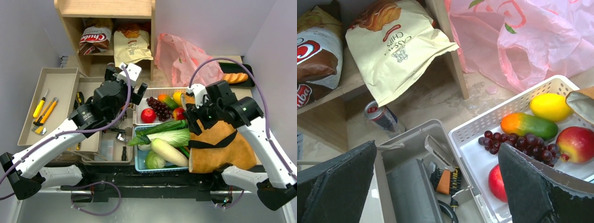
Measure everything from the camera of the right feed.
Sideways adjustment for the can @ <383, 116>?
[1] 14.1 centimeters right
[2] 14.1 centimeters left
[2]
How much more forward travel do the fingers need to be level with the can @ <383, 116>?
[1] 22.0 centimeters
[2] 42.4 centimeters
[1]
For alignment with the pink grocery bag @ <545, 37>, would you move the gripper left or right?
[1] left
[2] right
[2]
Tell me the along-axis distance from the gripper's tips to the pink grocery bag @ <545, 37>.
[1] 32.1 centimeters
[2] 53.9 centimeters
[1]
